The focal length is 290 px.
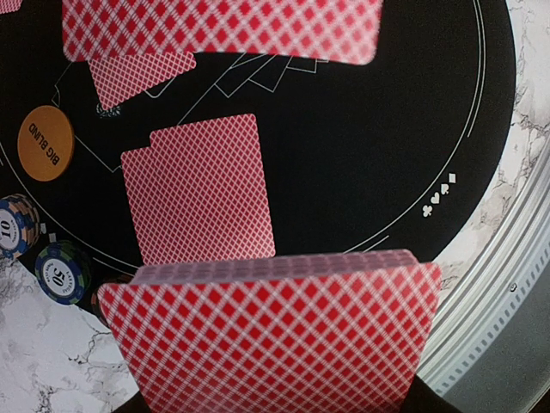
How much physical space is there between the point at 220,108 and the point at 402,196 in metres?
0.13

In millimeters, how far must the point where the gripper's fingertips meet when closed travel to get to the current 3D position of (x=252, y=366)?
53

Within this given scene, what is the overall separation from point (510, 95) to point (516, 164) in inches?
2.47

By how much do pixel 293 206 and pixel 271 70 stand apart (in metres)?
0.08

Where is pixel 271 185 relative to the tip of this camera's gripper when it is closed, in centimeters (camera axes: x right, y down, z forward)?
(-0.6, -6.9, 7.9)

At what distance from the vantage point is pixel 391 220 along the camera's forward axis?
0.19 meters

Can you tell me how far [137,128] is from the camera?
15.2 centimetres

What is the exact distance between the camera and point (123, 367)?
189 millimetres

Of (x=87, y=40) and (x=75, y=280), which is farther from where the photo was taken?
(x=75, y=280)

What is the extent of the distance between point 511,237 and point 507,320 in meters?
0.11

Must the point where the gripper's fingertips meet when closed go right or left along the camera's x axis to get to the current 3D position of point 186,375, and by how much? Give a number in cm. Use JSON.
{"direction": "left", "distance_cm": 1.9}

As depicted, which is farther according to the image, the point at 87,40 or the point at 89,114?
the point at 89,114

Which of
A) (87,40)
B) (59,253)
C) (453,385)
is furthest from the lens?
(453,385)

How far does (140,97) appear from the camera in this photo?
0.15 meters

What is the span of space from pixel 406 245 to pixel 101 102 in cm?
22.4

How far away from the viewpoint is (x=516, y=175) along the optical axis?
0.20m

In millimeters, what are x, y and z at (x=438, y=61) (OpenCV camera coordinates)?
(113, -108, 167)

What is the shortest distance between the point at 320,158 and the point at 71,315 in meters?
0.21

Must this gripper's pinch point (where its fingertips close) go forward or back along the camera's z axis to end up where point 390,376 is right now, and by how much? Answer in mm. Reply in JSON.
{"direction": "back", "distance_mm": 42}

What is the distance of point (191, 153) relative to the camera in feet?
0.52

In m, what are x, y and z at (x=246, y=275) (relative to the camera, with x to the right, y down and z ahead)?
(-0.006, 0.010, 0.046)

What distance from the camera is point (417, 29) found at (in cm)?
16.0

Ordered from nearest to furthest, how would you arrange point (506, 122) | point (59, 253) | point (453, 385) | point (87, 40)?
point (87, 40)
point (59, 253)
point (506, 122)
point (453, 385)

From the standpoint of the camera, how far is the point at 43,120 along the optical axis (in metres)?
0.14

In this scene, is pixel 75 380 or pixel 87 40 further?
pixel 75 380

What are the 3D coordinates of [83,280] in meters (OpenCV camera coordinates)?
(-0.121, 0.042, 0.147)

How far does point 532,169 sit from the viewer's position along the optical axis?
0.21m
